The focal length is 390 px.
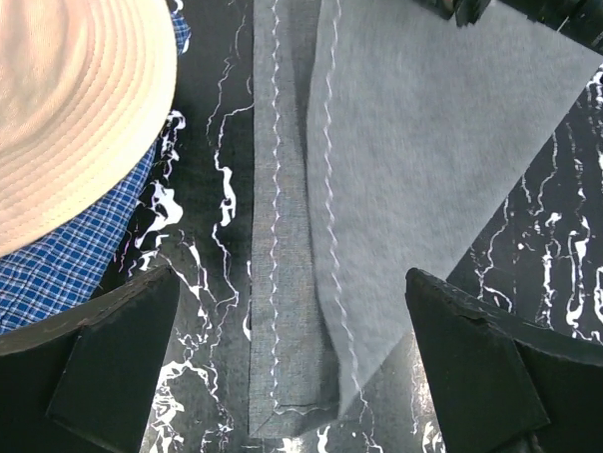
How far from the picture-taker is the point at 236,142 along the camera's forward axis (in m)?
0.351

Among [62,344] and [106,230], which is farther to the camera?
[106,230]

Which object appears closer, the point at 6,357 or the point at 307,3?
the point at 6,357

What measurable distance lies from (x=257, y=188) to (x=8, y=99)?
210 mm

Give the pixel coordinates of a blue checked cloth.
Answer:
(69, 263)

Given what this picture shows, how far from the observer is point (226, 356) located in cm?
33.9

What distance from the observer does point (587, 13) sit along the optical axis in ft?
0.766

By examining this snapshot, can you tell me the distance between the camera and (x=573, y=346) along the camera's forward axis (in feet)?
0.255

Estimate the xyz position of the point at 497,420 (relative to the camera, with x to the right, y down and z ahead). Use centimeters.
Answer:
(4.3, 4.3, 8.5)

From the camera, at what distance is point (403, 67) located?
390 millimetres

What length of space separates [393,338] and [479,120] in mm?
242

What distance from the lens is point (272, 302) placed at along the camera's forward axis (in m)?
0.350

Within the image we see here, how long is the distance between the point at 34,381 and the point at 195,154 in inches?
11.61

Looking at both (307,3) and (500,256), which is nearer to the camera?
(307,3)

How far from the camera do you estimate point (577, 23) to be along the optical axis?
0.787 feet

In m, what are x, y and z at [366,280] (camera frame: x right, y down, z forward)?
(0.062, 0.051, 0.371)

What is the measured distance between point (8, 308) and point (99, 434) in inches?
6.05

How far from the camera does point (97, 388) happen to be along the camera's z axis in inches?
3.41
